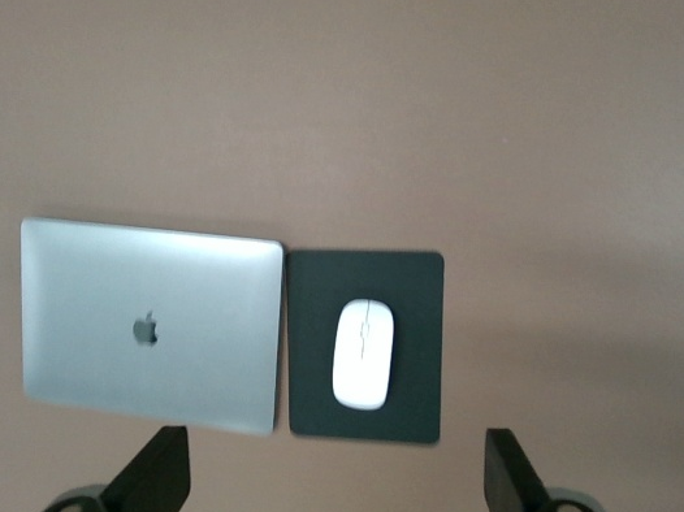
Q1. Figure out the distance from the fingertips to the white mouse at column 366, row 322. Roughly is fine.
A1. My estimate: 347 mm.

